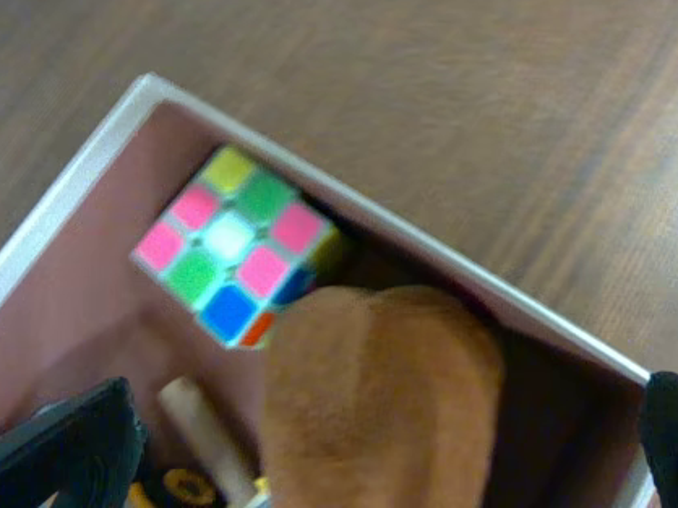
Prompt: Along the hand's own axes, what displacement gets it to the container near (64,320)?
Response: Move 12.9 centimeters left, 5.4 centimeters down and 9.4 centimeters forward.

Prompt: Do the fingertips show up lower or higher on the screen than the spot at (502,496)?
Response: In the image, the fingertips appear higher than the spot at (502,496).

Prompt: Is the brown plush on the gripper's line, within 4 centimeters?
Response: Yes

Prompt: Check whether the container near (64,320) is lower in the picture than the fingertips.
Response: No.

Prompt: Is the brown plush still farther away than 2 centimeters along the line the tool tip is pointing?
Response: Yes

